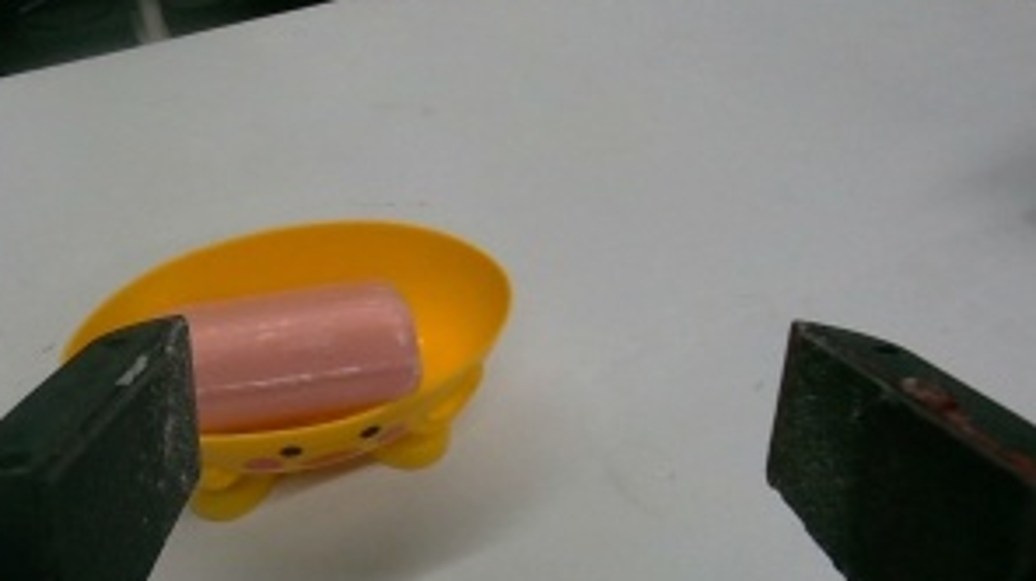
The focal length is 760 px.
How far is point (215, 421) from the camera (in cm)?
19.2
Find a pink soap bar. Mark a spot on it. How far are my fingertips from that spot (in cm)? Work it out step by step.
Where the fingertips would meet: at (474, 369), depth ≈ 11.4 cm
Pink soap bar: at (302, 351), depth ≈ 18.9 cm
Forward = object depth - fingertip depth = 18.9 - 11.4 = 7.5 cm
Right of the fingertips ≈ -3.6 cm
Down from the fingertips ≈ 0.1 cm
Total distance = √(forward² + right² + down²) = √(7.5² + (-3.6)² + 0.1²) = 8.3 cm
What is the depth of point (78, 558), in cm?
6.8
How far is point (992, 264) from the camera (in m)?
0.32
